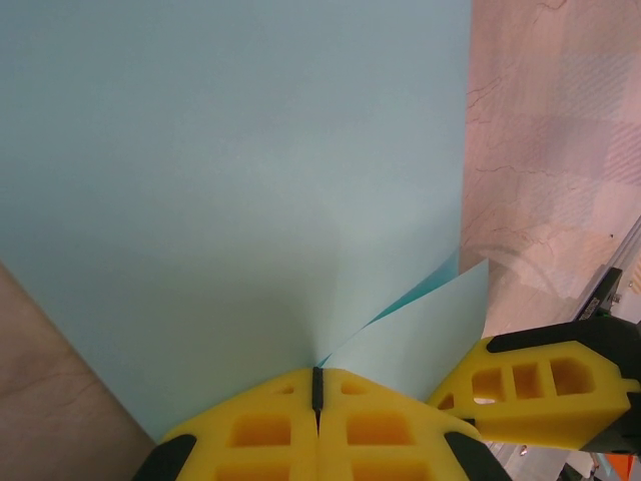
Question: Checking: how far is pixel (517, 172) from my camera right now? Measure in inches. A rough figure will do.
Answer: about 6 in

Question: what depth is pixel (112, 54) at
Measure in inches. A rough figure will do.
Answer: about 2 in

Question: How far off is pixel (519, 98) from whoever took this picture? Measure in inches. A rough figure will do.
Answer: about 5 in

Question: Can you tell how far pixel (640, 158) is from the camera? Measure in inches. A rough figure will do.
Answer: about 13 in

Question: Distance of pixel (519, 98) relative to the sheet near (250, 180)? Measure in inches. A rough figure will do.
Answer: about 4 in

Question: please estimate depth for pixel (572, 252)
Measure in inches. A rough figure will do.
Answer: about 10 in

